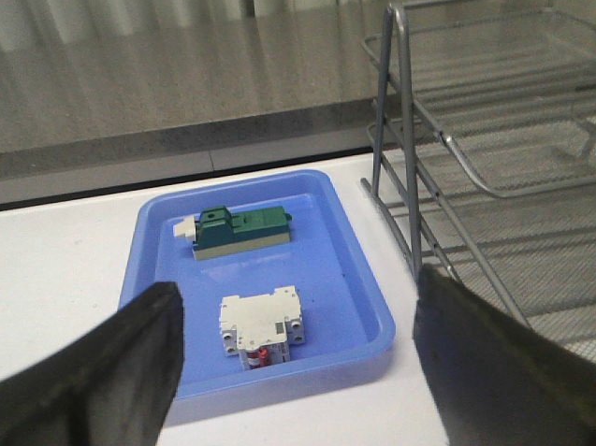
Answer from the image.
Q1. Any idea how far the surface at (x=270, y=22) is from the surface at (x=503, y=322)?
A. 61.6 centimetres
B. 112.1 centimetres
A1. B. 112.1 centimetres

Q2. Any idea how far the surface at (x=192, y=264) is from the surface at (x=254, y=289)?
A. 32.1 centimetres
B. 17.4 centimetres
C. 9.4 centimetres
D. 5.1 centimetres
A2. C. 9.4 centimetres

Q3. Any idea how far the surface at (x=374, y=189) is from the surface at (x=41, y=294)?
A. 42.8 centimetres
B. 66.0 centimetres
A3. A. 42.8 centimetres

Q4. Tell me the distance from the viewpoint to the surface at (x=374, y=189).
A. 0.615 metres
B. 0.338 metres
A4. A. 0.615 metres

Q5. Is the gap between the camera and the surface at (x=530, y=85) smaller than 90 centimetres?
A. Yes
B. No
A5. A. Yes

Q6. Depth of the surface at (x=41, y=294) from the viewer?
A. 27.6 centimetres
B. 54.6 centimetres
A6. B. 54.6 centimetres

